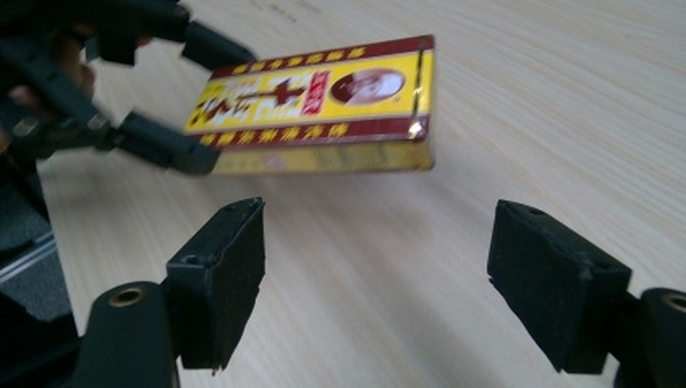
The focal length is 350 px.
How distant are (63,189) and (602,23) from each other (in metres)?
0.44

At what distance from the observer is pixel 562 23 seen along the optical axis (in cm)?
28.3

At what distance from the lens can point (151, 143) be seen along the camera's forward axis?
15.0 cm

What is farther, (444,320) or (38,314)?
(38,314)

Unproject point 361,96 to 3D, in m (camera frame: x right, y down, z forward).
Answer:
(0.008, -0.041, 0.147)

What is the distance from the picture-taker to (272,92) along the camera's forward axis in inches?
6.52

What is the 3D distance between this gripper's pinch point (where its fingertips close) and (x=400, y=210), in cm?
10.5

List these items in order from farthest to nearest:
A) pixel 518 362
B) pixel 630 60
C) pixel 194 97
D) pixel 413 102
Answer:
pixel 194 97, pixel 630 60, pixel 518 362, pixel 413 102

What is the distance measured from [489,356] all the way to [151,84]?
352 mm

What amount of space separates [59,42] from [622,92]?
339 millimetres

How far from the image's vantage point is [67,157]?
292 mm

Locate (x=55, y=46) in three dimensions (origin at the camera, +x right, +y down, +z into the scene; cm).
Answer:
(-14.7, -7.6, 18.0)

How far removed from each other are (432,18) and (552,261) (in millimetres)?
299

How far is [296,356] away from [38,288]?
1111mm

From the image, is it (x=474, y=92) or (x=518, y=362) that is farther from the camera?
(x=474, y=92)

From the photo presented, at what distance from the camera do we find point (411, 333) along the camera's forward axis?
175 mm

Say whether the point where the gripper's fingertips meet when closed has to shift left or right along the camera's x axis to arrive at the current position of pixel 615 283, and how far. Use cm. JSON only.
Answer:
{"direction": "right", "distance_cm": 4.1}

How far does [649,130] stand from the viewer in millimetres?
216

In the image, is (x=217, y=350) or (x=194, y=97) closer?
(x=217, y=350)

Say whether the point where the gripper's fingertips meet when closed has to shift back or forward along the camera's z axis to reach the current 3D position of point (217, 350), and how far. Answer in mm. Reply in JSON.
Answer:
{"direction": "back", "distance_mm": 43}

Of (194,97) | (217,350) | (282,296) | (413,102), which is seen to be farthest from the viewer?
(194,97)

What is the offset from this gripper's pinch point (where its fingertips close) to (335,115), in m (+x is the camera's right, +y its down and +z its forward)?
(-0.012, -0.039, 0.033)

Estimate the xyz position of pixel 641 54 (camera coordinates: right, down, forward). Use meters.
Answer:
(0.215, -0.100, 0.251)

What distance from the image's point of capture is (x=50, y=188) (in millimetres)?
273

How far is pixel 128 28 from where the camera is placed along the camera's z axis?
174 millimetres

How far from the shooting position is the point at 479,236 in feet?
0.65

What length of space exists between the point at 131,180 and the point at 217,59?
135 mm
